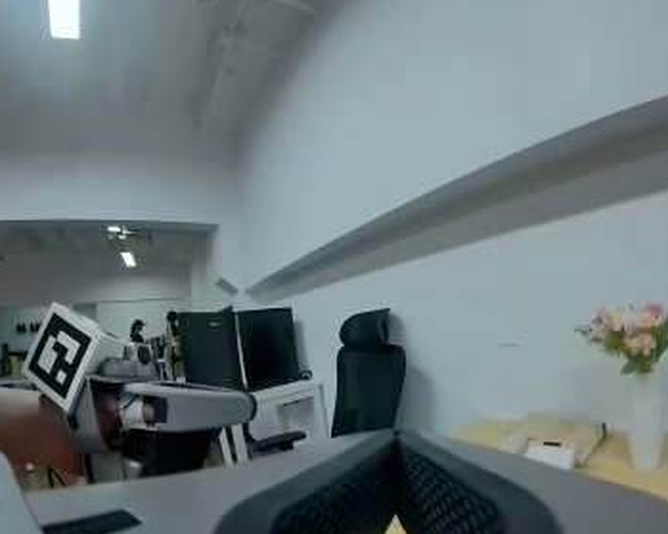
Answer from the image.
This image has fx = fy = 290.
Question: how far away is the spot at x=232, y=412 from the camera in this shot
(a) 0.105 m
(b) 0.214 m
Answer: b

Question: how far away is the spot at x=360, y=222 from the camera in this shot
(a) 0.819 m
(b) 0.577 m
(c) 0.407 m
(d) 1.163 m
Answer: d

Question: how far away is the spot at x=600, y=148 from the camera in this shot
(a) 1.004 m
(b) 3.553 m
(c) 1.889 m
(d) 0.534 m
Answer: d

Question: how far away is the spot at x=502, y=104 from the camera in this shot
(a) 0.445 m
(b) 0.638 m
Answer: b

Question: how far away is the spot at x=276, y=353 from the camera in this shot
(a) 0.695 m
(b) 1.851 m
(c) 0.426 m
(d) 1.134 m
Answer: b

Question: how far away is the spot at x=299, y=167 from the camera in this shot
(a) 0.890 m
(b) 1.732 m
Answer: b

